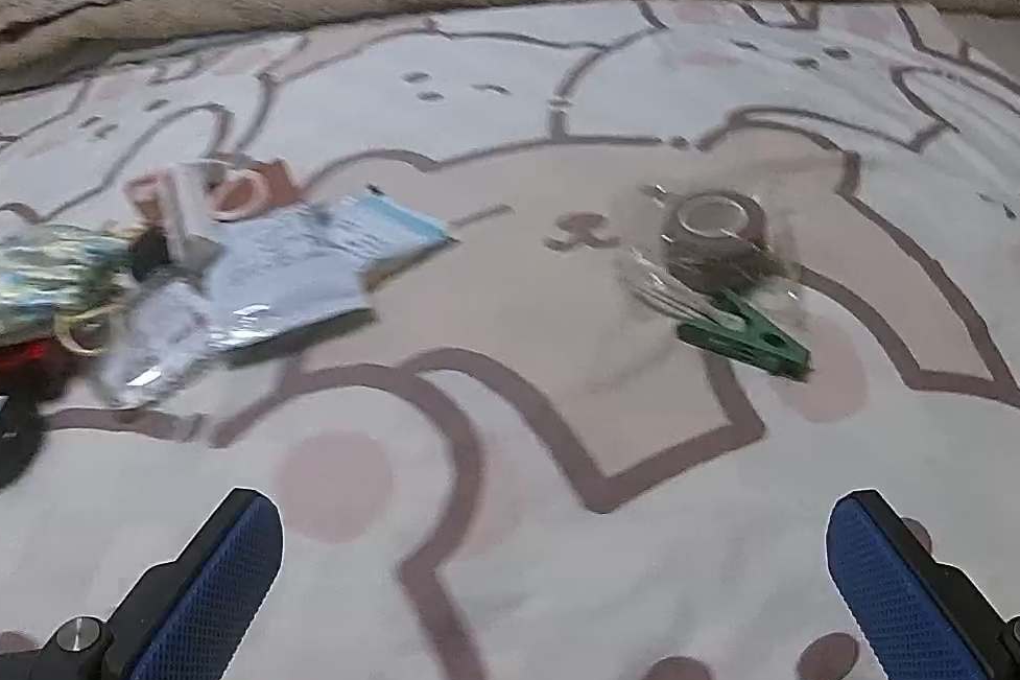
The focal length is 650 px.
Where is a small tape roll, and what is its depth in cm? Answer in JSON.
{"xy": [711, 230], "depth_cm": 26.7}
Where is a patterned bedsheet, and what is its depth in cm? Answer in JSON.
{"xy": [554, 678], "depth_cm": 14.9}
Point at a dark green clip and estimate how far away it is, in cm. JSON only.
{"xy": [758, 343], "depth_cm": 23.5}
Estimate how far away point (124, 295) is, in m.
0.256
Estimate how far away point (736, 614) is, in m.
0.161
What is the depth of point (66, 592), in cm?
15.7
